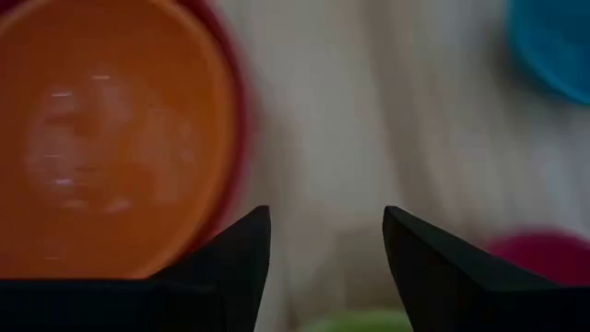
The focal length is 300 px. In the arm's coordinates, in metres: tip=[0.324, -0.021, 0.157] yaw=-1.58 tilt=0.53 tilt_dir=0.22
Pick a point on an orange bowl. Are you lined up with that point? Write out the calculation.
Orange bowl: at (120, 124)
Spot straight below the gripper: (332, 215)
Offset right in the picture ≈ -0.167 m
Offset up in the picture ≈ 0.071 m
Picture right, in the arm's axes = (cos(yaw), sin(yaw)) = (cos(-1.58), sin(-1.58)) = (-0.009, -1.000)
Picture up, in the arm's axes = (-sin(yaw), cos(yaw)) = (1.000, -0.009)
Move = offset right × picture right + offset up × picture up = -0.167 × (-0.009, -1.000) + 0.071 × (1.000, -0.009) = (0.073, 0.166) m
Target = tip + move = (0.324, -0.021) + (0.073, 0.166) = (0.397, 0.145) m
Length of the move = √(0.073² + 0.166²) = 0.181 m
Lined up (within 0.02 m)? 0.181 ≥ 0.02, so no
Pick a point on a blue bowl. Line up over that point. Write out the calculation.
Blue bowl: at (548, 22)
Spot straight below the gripper: (332, 215)
Offset right in the picture ≈ 0.169 m
Offset up in the picture ≈ 0.148 m
Picture right, in the arm's axes = (cos(yaw), sin(yaw)) = (cos(-1.58), sin(-1.58)) = (-0.009, -1.000)
Picture up, in the arm's axes = (-sin(yaw), cos(yaw)) = (1.000, -0.009)
Move = offset right × picture right + offset up × picture up = 0.169 × (-0.009, -1.000) + 0.148 × (1.000, -0.009) = (0.146, -0.170) m
Target = tip + move = (0.324, -0.021) + (0.146, -0.170) = (0.470, -0.191) m
Length of the move = √(0.146² + (-0.170)²) = 0.224 m
Lined up to begin with (within 0.02 m)? 0.224 ≥ 0.02, so no
